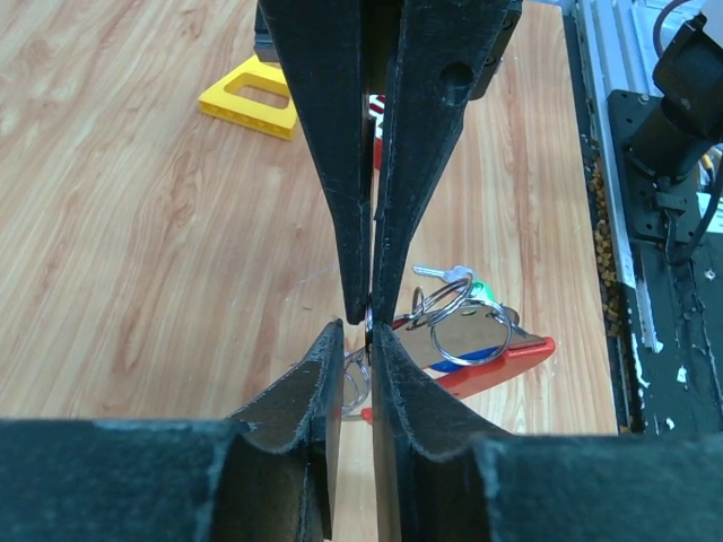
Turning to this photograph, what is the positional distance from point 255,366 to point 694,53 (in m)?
0.420

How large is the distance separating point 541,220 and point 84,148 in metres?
0.419

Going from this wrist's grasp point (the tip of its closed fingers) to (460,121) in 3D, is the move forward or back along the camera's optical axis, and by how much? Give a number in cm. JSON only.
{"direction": "back", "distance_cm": 3.5}

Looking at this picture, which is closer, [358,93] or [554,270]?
[358,93]

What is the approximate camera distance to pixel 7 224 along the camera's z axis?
1.283 feet

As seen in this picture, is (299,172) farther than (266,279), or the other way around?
(299,172)

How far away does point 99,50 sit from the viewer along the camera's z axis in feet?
1.652

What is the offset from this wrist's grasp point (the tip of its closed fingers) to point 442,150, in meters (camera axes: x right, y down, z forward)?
(0.020, -0.047, -0.033)

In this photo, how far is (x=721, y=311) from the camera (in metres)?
0.412

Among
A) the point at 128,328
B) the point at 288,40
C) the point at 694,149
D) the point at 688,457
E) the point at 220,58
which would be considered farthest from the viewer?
the point at 220,58

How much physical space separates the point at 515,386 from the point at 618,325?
122mm

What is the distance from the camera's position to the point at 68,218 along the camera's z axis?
1.309ft

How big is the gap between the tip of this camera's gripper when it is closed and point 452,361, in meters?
0.040

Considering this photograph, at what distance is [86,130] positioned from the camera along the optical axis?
0.448m

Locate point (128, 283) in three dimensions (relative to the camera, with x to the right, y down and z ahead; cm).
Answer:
(-18.0, 1.0, 37.6)

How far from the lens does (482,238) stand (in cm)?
42.9

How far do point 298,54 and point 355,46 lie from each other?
12 millimetres

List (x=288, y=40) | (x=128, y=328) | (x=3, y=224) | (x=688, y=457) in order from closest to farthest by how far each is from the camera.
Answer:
1. (x=688, y=457)
2. (x=288, y=40)
3. (x=128, y=328)
4. (x=3, y=224)

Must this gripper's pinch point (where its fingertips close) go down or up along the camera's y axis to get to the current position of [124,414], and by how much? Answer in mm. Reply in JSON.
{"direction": "down", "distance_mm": 78}

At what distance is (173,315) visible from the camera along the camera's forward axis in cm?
36.6

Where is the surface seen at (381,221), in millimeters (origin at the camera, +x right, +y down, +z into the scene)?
(5, -13, 130)

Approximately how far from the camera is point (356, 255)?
0.137 metres

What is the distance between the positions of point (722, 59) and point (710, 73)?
1.2 centimetres

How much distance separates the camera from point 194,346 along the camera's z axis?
0.356 meters

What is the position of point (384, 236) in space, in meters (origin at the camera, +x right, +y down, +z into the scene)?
(0.006, -0.009, 0.131)

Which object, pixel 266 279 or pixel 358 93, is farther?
pixel 266 279

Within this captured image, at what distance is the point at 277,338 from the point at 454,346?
0.718 ft
